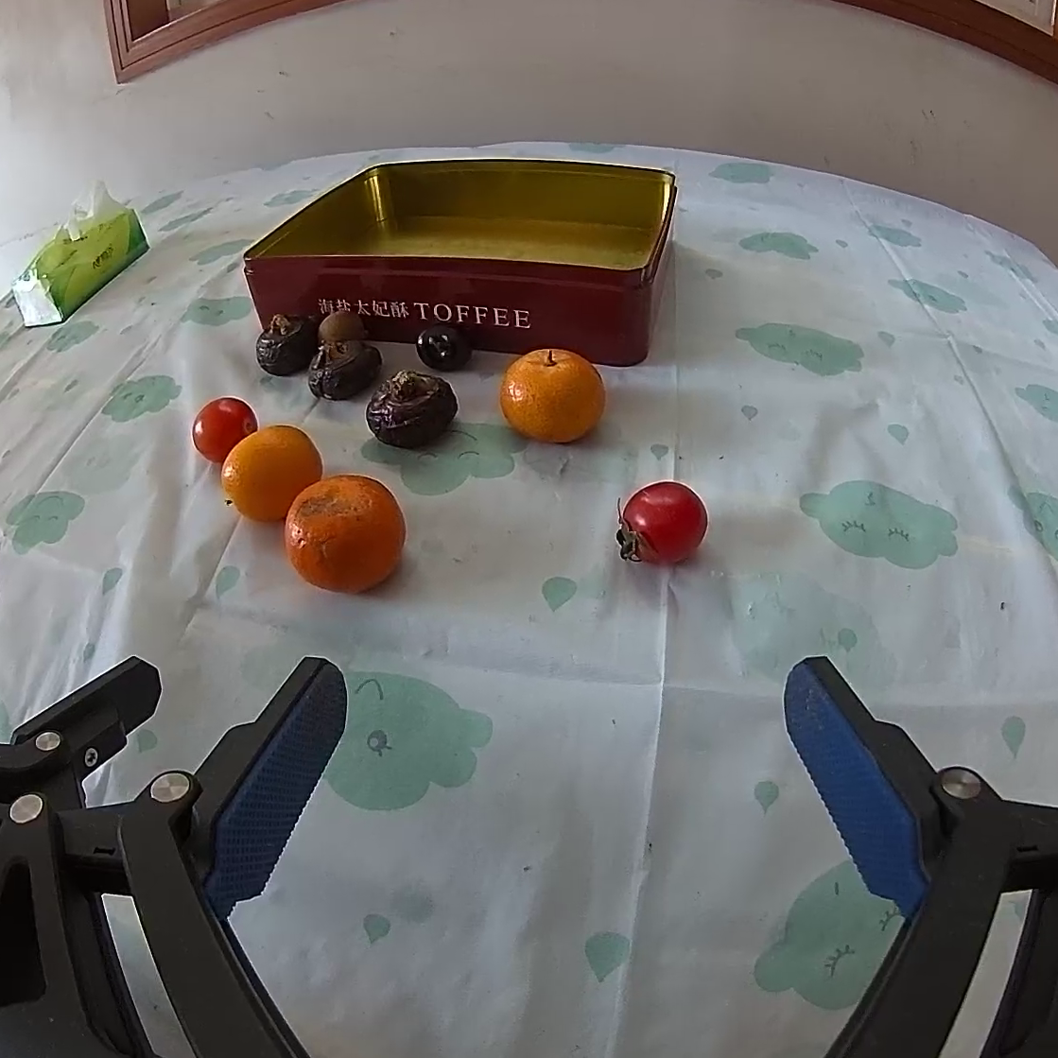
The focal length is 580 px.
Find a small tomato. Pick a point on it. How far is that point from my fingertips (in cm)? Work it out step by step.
Where the fingertips would meet: at (572, 663), depth ≈ 12.9 cm
Small tomato: at (662, 522), depth ≈ 18.7 cm
Forward = object depth − fingertip depth = 18.7 − 12.9 = 5.8 cm
Right of the fingertips ≈ 2.9 cm
Down from the fingertips ≈ -3.0 cm
Straight-line distance = √(forward² + right² + down²) = √(5.8² + 2.9² + (-3.0)²) = 7.1 cm
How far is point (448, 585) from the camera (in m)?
0.20
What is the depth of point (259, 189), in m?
0.54
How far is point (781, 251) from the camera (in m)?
0.38
